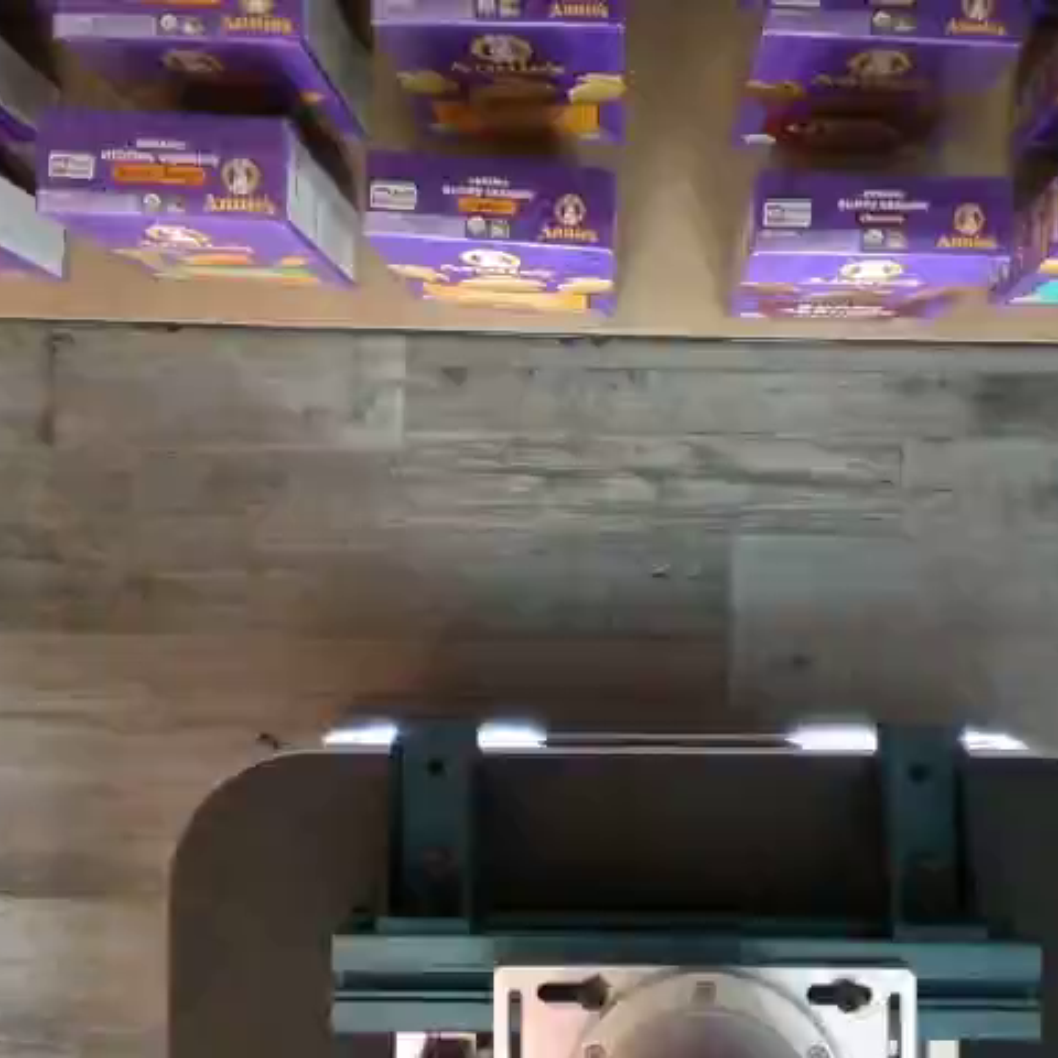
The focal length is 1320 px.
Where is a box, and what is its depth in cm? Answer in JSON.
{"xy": [512, 232], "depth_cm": 74.4}
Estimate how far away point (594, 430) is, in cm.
102.6
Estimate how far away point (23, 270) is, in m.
0.950
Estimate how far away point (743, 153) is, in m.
0.945
